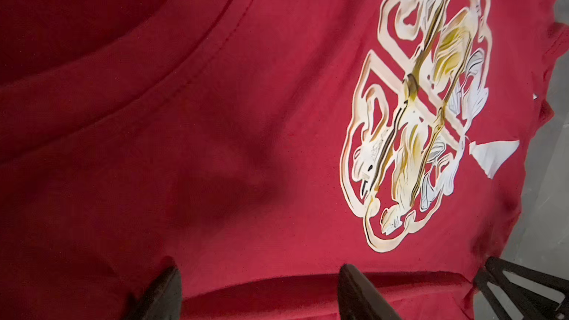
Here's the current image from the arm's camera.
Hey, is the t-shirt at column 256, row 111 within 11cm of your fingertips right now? yep
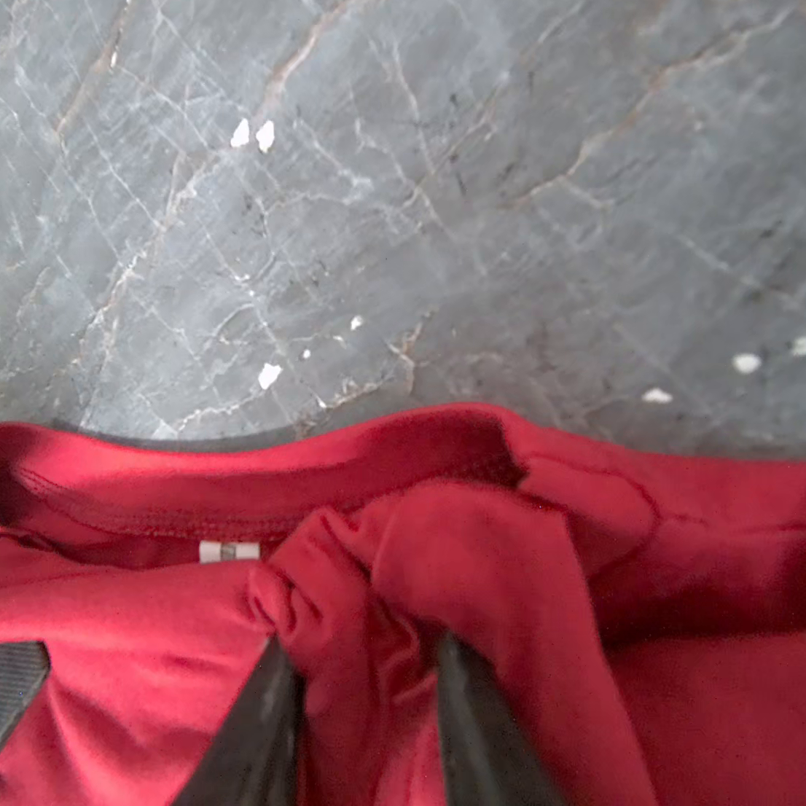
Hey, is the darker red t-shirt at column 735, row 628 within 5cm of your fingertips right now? nope
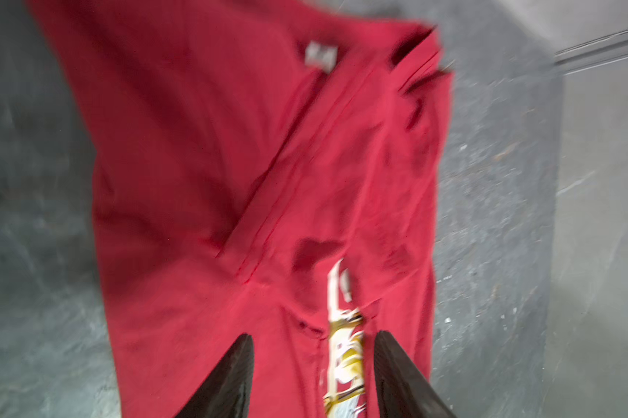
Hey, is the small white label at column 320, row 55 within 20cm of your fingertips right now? yep
